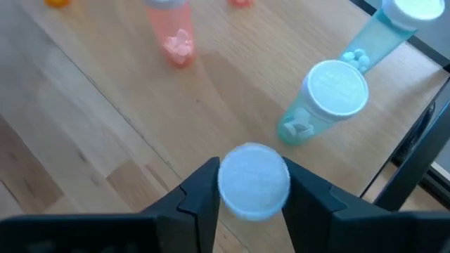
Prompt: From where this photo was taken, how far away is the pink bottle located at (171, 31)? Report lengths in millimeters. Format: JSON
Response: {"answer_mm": 137}

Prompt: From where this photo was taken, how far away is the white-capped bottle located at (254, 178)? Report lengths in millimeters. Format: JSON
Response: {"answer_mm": 80}

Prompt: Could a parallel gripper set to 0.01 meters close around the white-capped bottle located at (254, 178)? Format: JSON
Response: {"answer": false}

